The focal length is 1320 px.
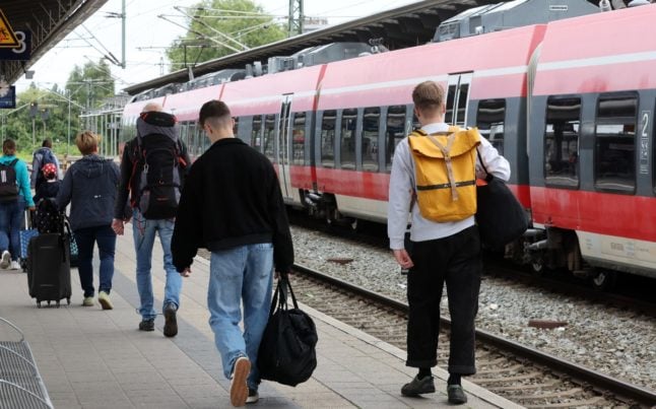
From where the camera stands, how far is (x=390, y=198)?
749 cm

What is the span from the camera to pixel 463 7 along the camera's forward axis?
25.5 meters

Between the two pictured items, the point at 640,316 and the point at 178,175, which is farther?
the point at 640,316

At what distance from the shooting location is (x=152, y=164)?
10.2 m

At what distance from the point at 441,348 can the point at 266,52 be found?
29.2 m

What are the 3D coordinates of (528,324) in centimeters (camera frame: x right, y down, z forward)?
(197, 118, 1290)

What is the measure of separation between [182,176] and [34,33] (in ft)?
75.3

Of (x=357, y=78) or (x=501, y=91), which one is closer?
(x=501, y=91)

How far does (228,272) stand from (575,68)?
7673mm

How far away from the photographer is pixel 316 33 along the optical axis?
109 ft

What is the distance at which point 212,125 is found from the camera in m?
7.72

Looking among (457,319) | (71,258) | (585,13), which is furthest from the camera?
(585,13)

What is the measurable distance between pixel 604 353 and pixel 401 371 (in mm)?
2964

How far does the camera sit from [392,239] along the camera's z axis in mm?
7484

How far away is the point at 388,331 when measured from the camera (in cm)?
1268

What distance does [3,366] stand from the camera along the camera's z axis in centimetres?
730

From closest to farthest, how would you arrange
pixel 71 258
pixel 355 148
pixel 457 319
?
1. pixel 457 319
2. pixel 71 258
3. pixel 355 148

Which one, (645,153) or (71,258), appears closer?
(645,153)

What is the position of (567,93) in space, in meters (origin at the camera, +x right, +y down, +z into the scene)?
(2.61, -1.21, 14.36)

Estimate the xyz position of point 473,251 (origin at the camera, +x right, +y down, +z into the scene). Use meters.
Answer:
(0.83, 0.27, 7.52)

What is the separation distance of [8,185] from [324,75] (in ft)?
34.4

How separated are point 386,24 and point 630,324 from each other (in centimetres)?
1745

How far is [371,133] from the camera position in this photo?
21.7 metres
